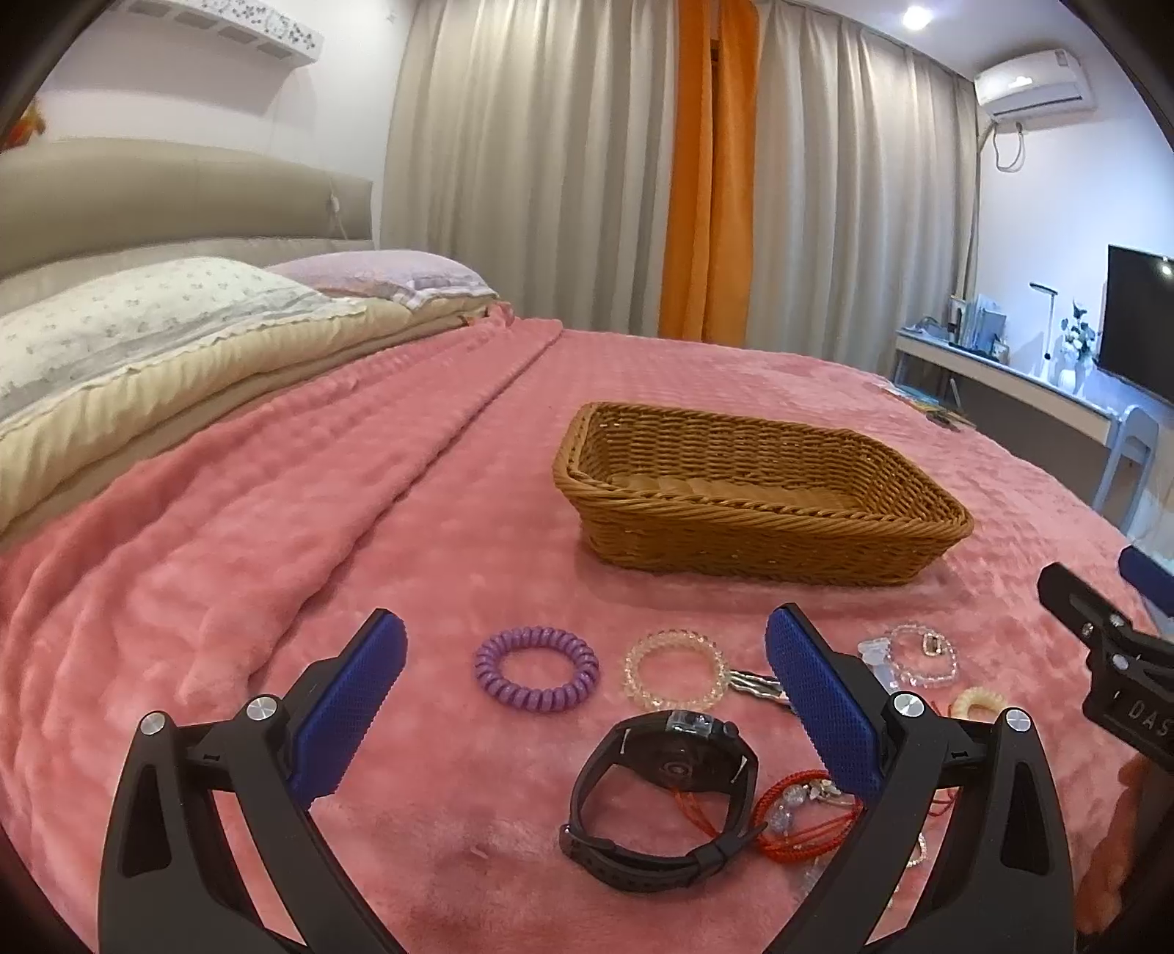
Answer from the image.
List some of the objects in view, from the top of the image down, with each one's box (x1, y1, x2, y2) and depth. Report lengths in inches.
pink pillow: [269, 250, 497, 309]; 31.9 in
brown wicker basket: [553, 403, 974, 586]; 14.4 in
purple coil hair tie: [474, 627, 599, 713]; 7.5 in
beige coil hair tie: [623, 630, 729, 712]; 7.4 in
silver hair clip: [727, 670, 792, 710]; 7.2 in
black smartwatch: [560, 710, 765, 893]; 5.4 in
red string bracelet: [674, 770, 863, 863]; 4.3 in

